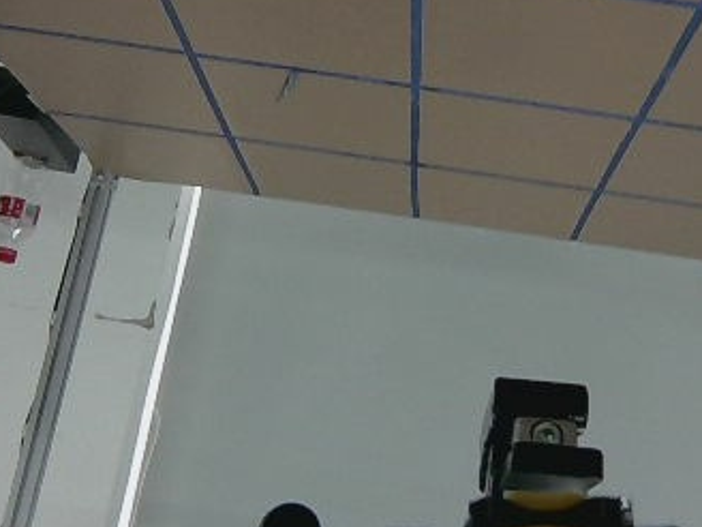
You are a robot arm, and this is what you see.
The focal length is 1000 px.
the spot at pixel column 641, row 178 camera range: 118cm.
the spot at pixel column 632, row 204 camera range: 127cm.
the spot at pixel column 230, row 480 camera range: 242cm.
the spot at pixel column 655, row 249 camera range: 145cm.
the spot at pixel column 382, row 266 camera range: 249cm.
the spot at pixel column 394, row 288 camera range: 247cm.
